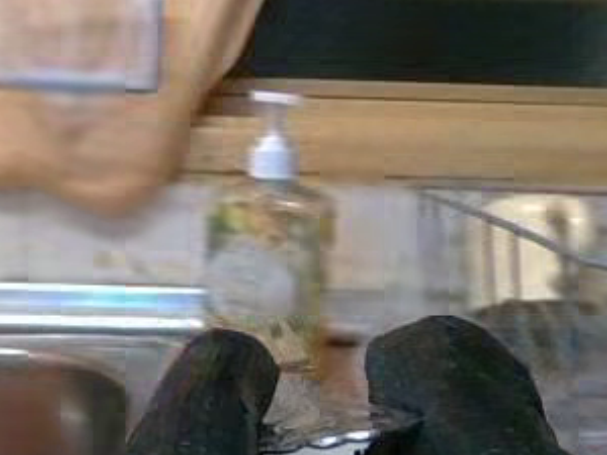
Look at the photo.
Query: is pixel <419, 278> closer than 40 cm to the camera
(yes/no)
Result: no
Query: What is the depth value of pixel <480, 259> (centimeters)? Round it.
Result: 53 cm, roughly.
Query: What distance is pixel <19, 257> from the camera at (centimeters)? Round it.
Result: Maybe 61 cm.
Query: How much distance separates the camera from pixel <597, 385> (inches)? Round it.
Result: 18 in.
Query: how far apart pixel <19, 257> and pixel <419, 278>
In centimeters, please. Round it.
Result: ~31 cm
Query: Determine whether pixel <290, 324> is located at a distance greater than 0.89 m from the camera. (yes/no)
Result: no
